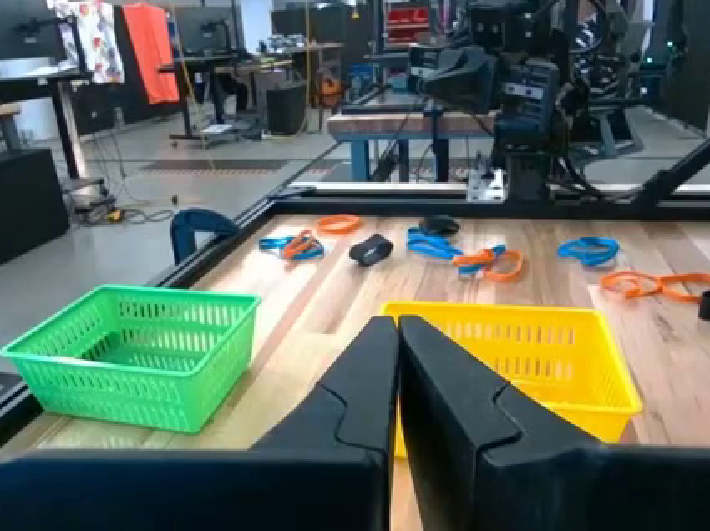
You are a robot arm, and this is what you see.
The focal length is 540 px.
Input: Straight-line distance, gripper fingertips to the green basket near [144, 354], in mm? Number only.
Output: 398
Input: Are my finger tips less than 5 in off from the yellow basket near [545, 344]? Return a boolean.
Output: False
